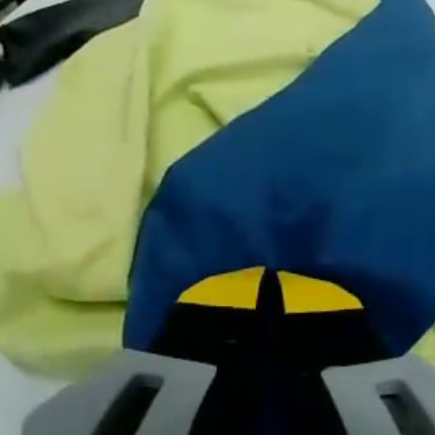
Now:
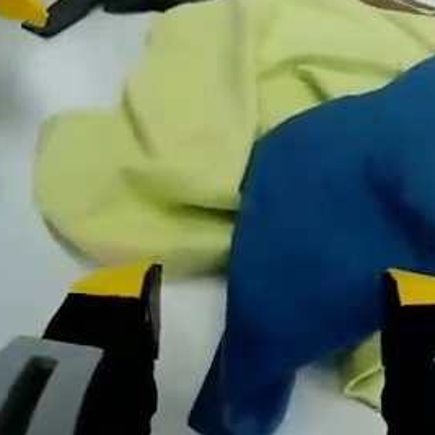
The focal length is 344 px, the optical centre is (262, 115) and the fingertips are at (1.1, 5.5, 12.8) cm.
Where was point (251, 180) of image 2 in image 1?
[140, 255]
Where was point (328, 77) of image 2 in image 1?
[224, 93]
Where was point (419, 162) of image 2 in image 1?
[346, 175]
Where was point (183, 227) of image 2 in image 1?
[88, 321]
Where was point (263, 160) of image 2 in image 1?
[150, 226]
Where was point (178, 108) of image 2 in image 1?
[68, 178]
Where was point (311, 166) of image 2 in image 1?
[203, 224]
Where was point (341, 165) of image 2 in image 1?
[243, 208]
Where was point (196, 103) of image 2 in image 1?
[86, 166]
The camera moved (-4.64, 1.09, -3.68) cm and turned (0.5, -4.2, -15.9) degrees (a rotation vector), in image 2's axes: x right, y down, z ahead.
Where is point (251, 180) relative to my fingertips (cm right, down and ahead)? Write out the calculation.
Same point in image 1: (140, 255)
Lens distortion: too large to triangulate
Estimated depth ~ 15.7 cm
Right of the camera = (x - centre x) * depth / focal length = (251 - 262) * 15.7 / 344 = -0.5 cm
Down from the camera = (y - centre y) * depth / focal length = (180 - 115) * 15.7 / 344 = 3.0 cm
Offset = (right, down, depth) - fingertips = (-0.5, 3.0, 15.7) - (1.1, 5.5, 12.8) = (-1.6, -2.5, 2.9) cm
Between the fingers? no
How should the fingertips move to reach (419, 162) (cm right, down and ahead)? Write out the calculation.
Same point in image 1: (346, 175)
Lens distortion: too large to triangulate
Estimated depth ~ 16.0 cm
Right of the camera ~ 7.9 cm
Down from the camera ~ 2.4 cm
Offset = (right, down, depth) - fingertips = (7.9, 2.4, 16.0) - (1.1, 5.5, 12.8) = (6.8, -3.1, 3.2) cm
Between the fingers? no
